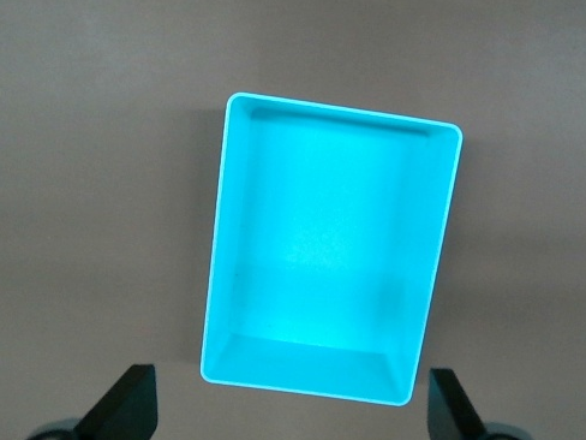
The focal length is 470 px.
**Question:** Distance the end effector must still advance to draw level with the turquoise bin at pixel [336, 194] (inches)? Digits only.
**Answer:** 16.3

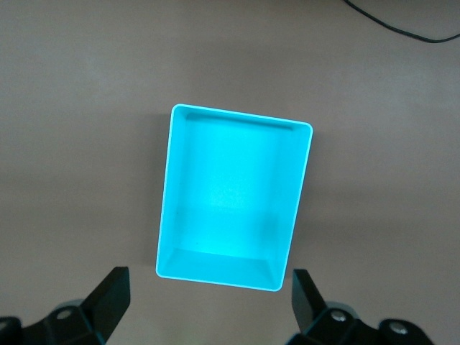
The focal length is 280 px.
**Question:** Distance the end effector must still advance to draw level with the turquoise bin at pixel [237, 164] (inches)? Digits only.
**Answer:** 16.3

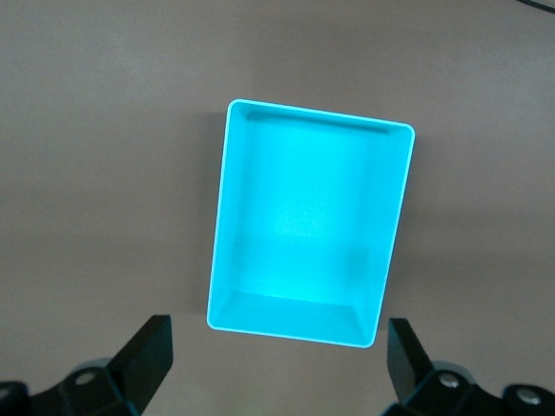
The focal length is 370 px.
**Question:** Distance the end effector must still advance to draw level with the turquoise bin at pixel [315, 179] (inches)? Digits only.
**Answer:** 16.3

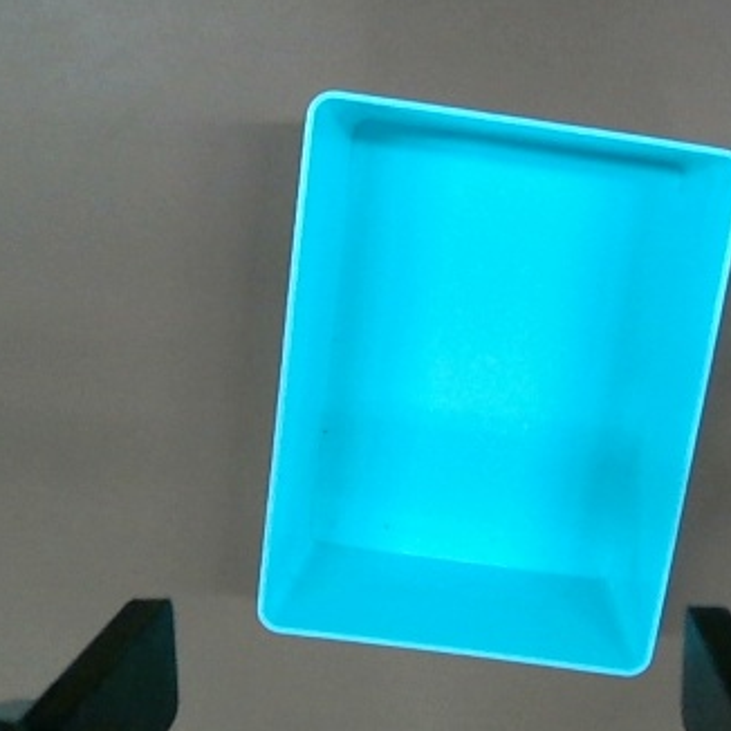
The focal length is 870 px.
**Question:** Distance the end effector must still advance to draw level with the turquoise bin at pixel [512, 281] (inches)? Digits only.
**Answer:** 16.3

